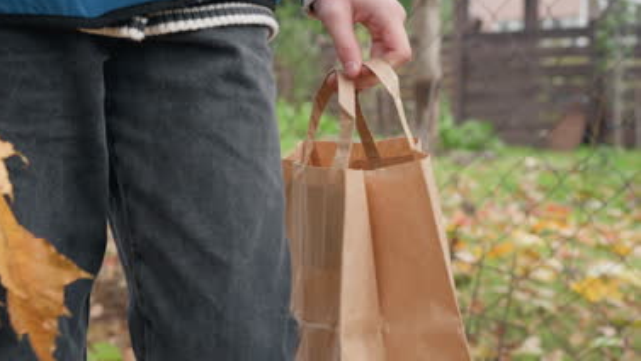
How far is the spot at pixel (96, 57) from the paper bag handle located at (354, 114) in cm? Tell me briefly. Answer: ~25.6 cm
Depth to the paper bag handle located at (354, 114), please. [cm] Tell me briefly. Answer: 109.2 cm from the camera.
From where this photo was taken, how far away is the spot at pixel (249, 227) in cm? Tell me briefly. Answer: Approximately 99.2 cm.
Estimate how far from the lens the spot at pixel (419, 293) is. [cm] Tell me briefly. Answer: About 106.5 cm from the camera.
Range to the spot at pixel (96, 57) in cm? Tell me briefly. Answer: About 96.8 cm.
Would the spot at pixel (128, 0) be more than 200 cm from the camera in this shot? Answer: no
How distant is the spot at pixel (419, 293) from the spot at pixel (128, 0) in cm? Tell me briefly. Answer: 37.0 cm or so.
